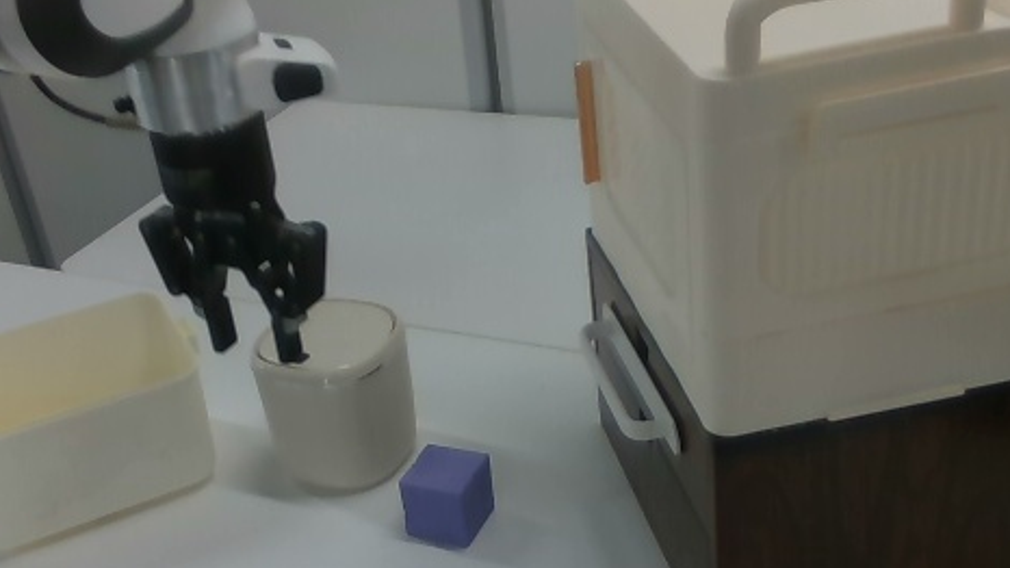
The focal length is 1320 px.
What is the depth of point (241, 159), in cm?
83.3
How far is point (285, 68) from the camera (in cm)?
81.6
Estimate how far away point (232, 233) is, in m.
0.866
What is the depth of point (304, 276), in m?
0.865
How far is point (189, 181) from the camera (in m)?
0.834
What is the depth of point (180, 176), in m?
0.834
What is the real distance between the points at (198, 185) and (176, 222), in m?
0.067
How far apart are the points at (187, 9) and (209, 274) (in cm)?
20.5
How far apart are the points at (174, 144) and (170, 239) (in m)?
0.097
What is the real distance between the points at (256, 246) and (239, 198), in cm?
4.0
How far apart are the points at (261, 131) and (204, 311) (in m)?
0.147
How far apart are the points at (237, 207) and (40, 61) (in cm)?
16.9
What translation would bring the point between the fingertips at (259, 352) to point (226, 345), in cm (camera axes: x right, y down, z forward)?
-2.5, -0.5, 0.9
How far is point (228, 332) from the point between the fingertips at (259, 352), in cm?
2.9
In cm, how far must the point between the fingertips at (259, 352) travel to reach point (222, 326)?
3.2
